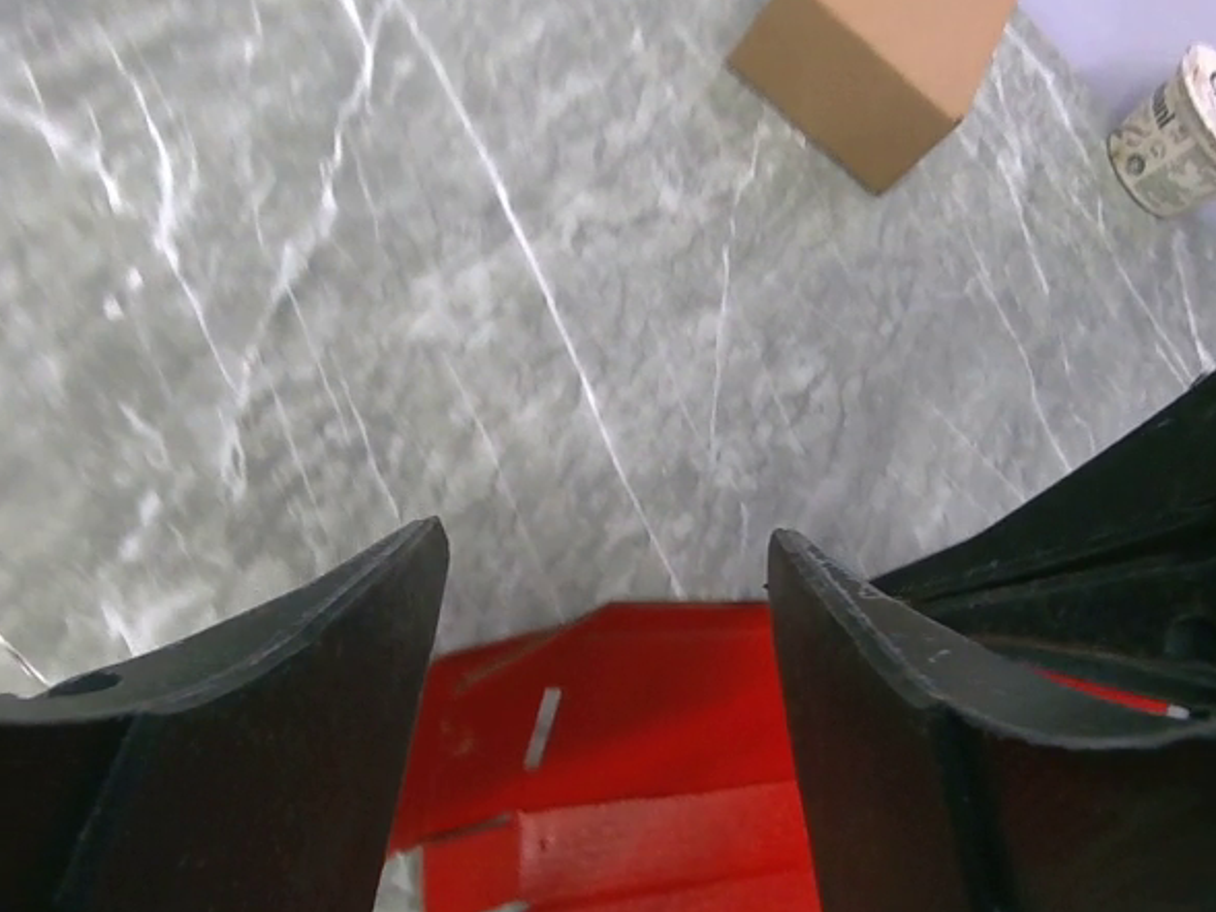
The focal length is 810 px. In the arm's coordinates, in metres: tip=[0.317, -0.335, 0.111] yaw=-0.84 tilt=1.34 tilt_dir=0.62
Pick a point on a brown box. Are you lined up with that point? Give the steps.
Brown box: pixel (874, 42)
Spot straight below the gripper: (471, 637)
Gap right in the picture ≈ 0.123 m
Gap up in the picture ≈ 0.239 m
Picture right, in the arm's axes = (cos(yaw), sin(yaw)) = (cos(-0.84), sin(-0.84)) = (0.667, -0.745)
Picture up, in the arm's axes = (-sin(yaw), cos(yaw)) = (0.745, 0.667)
Move = gap right · picture right + gap up · picture up = 0.123 · (0.667, -0.745) + 0.239 · (0.745, 0.667) = (0.260, 0.068) m
Target = tip + move = (0.317, -0.335) + (0.260, 0.068) = (0.577, -0.267) m
Distance to move = √(0.260² + 0.068²) = 0.269 m
Lined up (within 0.02 m)? 0.269 ≥ 0.02, so no
